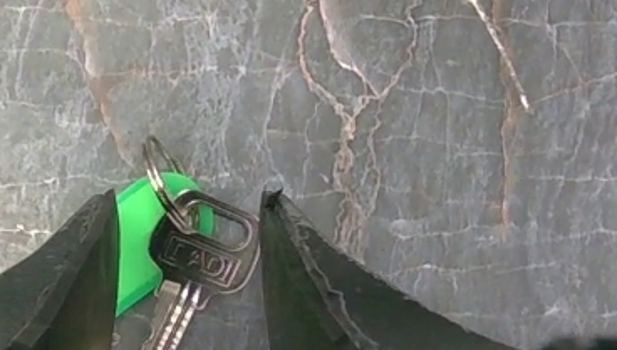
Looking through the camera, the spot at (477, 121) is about 176 millimetres away.
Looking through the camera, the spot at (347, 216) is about 172 millimetres away.
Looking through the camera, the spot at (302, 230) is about 121 millimetres away.
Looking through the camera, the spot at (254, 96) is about 165 millimetres away.
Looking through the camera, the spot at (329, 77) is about 168 millimetres away.
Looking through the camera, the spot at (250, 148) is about 166 millimetres away.
